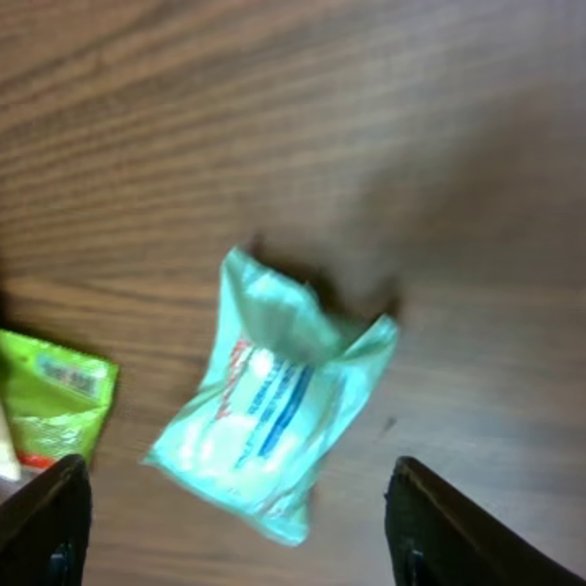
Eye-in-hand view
The lateral offset of the green packet at (54, 381) from the gripper fingertips is 10.1 centimetres left.
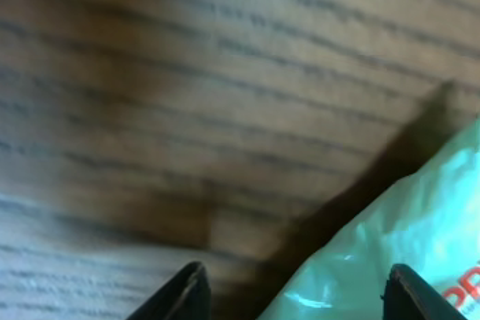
The lateral offset of the teal wipes packet at (458, 221) from the gripper fingertips is 3.9 centimetres right.
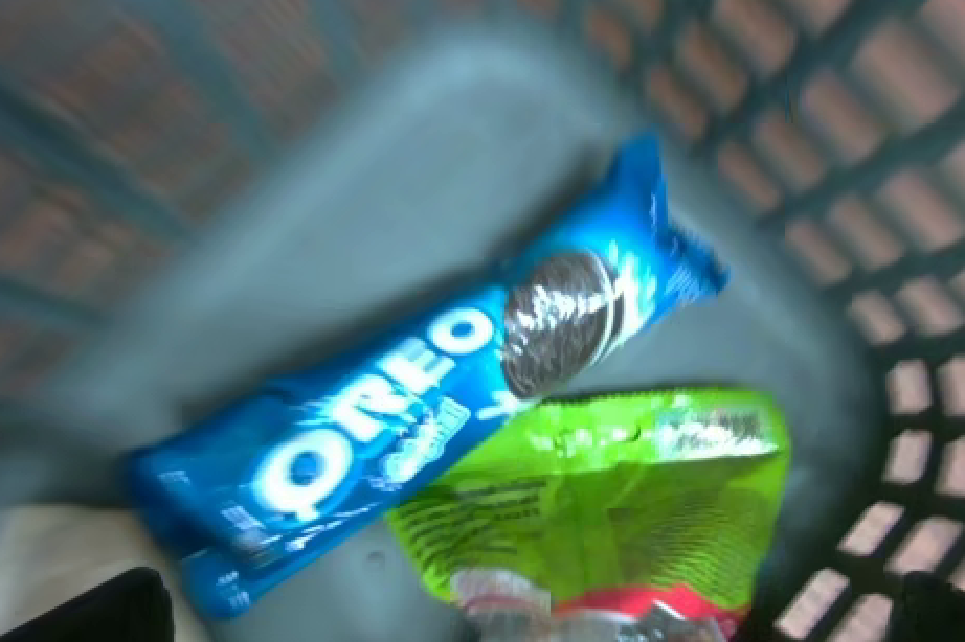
The lateral offset of the green packet at (612, 502) from the gripper fingertips is 3.1 centimetres right.
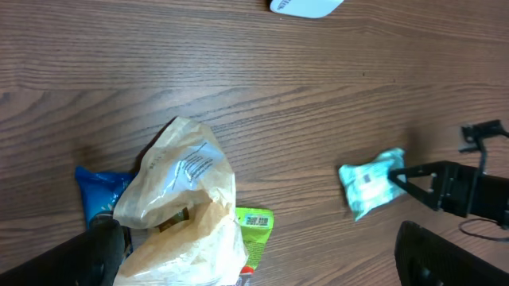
The lateral offset of the teal wipes packet at (371, 191) from the gripper fingertips is 17.6 centimetres right.
